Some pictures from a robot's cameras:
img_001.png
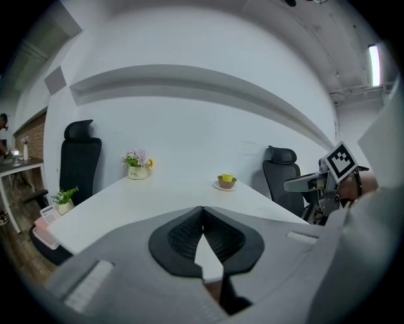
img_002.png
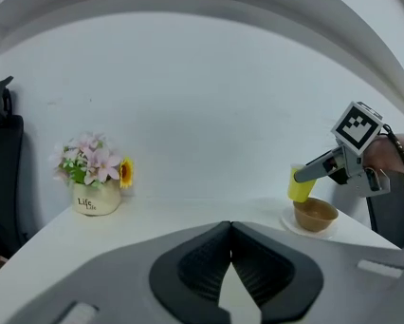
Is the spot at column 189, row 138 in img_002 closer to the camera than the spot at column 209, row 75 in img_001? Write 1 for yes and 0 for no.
1
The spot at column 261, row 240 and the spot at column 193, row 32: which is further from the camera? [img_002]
spot at column 193, row 32
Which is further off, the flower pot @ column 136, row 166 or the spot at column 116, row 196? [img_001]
flower pot @ column 136, row 166
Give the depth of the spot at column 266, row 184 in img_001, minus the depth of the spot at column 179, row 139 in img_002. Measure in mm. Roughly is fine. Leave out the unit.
447
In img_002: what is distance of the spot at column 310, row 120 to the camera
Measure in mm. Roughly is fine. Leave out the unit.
408
